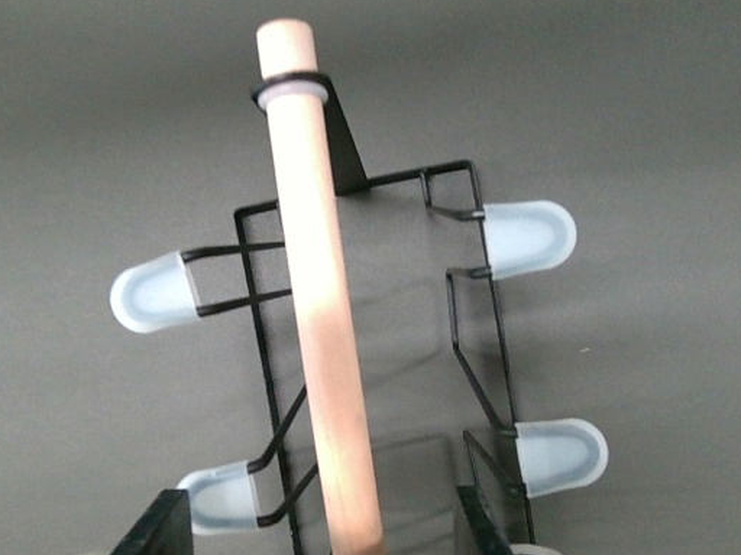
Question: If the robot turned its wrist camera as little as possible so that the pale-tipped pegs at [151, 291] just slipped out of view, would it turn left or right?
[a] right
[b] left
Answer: a

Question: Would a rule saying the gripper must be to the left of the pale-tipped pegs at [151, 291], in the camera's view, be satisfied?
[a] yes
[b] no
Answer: b

